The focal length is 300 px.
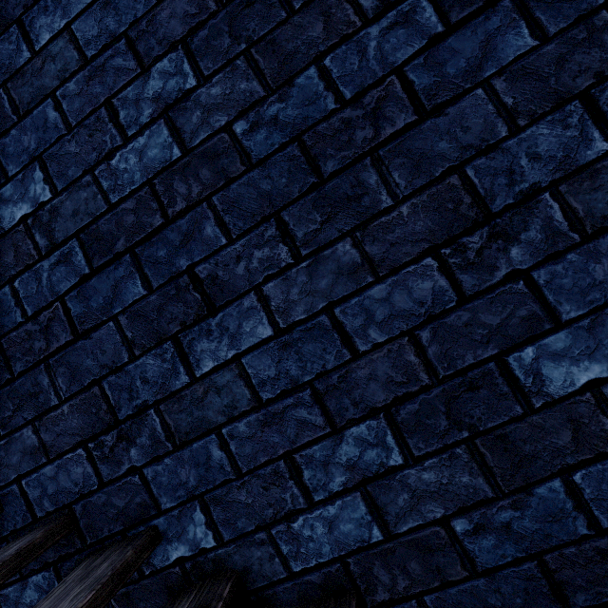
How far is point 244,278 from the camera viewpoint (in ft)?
3.54

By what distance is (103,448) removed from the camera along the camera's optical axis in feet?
3.93

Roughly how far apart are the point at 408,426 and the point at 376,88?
43.0 inches

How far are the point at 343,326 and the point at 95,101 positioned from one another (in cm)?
131

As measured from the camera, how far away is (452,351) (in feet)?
3.10

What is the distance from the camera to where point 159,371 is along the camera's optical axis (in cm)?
115

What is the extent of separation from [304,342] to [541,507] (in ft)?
2.81

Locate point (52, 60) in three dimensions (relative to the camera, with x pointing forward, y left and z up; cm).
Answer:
(124, 103, 99)

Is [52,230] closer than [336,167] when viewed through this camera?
No

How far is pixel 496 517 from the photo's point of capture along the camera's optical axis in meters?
0.92

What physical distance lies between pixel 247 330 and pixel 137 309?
17.8 inches

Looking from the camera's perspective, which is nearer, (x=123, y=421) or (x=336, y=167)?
(x=336, y=167)

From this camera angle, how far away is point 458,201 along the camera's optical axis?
0.94 m

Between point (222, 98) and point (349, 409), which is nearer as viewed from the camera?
point (349, 409)

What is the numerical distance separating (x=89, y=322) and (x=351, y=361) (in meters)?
1.03

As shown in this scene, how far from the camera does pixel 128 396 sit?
1174 mm

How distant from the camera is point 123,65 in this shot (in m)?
1.17

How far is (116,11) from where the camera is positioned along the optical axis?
46.4 inches

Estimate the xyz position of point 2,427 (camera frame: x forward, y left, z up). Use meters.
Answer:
(1.30, 1.29, -0.53)

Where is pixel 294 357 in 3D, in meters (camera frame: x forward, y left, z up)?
(1.04, 0.03, -0.18)

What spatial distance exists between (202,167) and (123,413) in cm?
98
